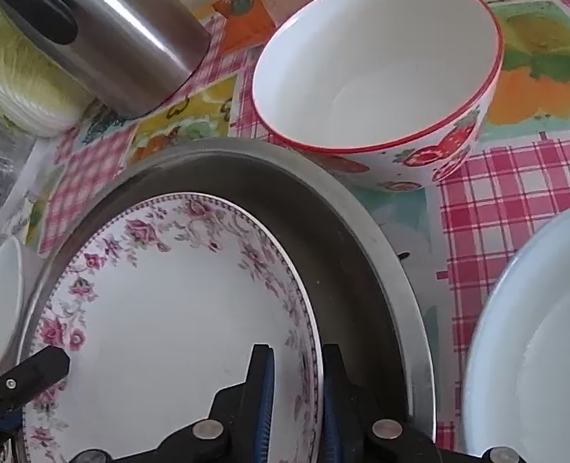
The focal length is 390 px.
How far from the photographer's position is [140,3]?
269 mm

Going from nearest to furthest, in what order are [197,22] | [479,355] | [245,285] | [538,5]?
[479,355], [245,285], [538,5], [197,22]

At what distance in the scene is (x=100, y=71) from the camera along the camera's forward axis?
29.5 centimetres

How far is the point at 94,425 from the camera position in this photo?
0.170 metres

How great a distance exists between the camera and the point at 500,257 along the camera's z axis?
147 millimetres

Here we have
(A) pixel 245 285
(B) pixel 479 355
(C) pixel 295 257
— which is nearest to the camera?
(B) pixel 479 355

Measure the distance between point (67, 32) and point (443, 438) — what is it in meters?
0.320

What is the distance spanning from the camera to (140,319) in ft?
0.597

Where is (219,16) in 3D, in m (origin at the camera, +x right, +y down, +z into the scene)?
(-0.070, -0.233, 0.365)

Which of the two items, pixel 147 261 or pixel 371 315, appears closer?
pixel 371 315

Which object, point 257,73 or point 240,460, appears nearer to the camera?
point 240,460

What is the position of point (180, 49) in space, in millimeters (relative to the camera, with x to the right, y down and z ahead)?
(-94, -167, 314)

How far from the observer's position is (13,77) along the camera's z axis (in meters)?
0.309

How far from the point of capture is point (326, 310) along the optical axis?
12.0 centimetres

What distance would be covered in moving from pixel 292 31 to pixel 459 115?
0.348 feet

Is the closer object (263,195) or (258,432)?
(258,432)

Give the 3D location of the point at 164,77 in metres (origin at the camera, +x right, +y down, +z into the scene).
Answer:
(-0.109, -0.141, 0.318)

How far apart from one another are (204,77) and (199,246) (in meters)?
0.205

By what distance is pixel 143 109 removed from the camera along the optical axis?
0.336 meters

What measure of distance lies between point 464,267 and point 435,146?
5.7 cm

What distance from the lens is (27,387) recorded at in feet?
0.485

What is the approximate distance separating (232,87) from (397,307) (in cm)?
23.4

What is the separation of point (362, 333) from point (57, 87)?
0.414 m
